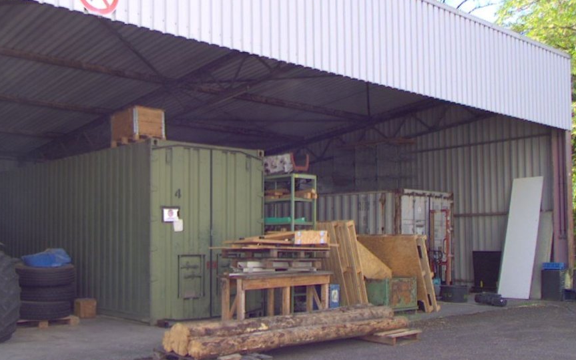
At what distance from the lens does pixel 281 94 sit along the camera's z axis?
1783 centimetres

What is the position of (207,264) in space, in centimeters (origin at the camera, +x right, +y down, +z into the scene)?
(-133, 135, 1084)

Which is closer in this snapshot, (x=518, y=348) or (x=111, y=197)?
(x=518, y=348)

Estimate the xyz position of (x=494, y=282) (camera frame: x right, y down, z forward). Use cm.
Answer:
(527, 256, 1766)

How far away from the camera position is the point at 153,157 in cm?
1024

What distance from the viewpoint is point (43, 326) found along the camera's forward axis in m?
9.91

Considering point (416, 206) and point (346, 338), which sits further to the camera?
point (416, 206)

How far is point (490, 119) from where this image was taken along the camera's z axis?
18198mm

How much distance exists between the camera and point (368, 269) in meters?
12.3

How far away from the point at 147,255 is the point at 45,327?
6.24ft

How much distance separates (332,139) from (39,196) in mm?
11105

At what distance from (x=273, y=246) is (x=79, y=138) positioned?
11962 millimetres

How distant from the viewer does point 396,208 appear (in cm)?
1676

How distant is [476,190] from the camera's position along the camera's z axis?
1832 centimetres

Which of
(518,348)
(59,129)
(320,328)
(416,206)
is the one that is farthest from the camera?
(59,129)

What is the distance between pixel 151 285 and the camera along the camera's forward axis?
10.1 m

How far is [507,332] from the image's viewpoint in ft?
33.2

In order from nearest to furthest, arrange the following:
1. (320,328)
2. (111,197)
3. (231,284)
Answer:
(320,328) < (231,284) < (111,197)

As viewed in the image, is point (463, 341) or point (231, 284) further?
point (231, 284)

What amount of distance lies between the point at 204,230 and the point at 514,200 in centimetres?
957

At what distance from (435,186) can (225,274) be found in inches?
425

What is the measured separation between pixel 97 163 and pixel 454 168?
1081 centimetres

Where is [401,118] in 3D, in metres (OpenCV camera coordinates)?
(3.26, -1.70, 20.12)
